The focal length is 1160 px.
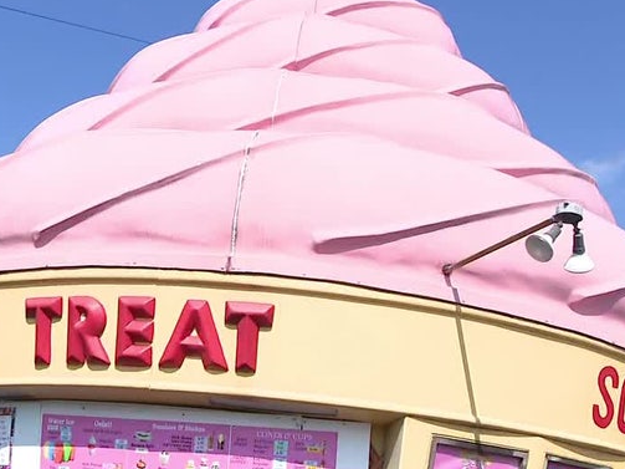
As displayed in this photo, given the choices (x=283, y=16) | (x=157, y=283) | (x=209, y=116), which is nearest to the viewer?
(x=157, y=283)

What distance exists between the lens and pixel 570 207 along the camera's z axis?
11.7 metres

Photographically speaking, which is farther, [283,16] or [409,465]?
[283,16]

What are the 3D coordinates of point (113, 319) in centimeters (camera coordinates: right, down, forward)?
(-230, 98, 1362)

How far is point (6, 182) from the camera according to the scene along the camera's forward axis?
15038mm

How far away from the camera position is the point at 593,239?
1547cm

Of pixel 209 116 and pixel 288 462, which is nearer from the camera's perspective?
pixel 288 462

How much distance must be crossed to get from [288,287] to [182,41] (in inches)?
295

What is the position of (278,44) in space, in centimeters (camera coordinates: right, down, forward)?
(-53, -300, 1835)

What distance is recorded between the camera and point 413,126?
16399mm

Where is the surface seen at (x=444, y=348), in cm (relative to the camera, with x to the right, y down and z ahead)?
(157, 136, 1378)

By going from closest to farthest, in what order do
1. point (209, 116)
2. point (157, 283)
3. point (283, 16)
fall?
point (157, 283) < point (209, 116) < point (283, 16)

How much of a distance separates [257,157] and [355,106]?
2.74m

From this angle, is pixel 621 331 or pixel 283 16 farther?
pixel 283 16

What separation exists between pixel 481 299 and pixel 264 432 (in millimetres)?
3045

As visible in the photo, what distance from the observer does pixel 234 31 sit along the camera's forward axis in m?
18.9

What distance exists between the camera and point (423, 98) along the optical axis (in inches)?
664

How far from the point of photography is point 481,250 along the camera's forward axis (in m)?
13.7

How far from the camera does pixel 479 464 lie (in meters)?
14.0

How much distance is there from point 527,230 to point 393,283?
1.89 meters

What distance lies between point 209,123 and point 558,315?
214 inches

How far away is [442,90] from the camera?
60.9 ft

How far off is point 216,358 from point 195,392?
46 cm
